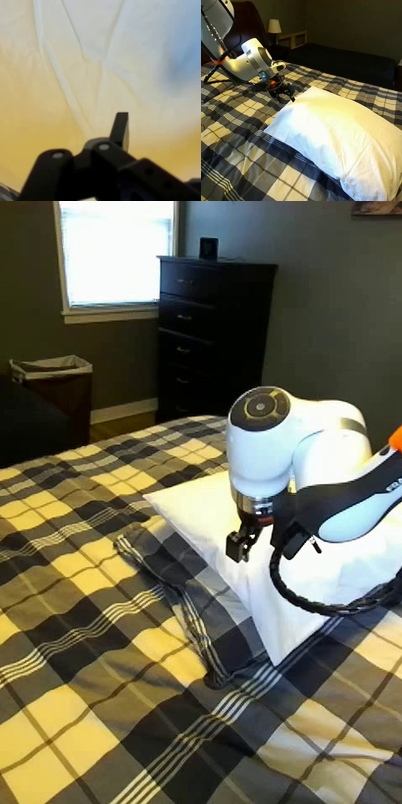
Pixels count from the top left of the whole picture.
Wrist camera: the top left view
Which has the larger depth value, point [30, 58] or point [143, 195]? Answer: point [30, 58]
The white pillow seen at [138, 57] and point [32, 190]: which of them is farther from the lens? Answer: white pillow seen at [138, 57]
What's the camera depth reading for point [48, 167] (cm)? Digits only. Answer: 10.7
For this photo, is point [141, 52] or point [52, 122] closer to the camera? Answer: point [141, 52]
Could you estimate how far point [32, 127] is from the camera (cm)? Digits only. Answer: 28.8
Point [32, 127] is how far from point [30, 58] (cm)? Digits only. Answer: 7.7
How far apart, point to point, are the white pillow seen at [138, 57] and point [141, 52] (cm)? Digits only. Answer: 0.4
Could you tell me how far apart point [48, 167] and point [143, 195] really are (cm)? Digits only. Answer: 4.2
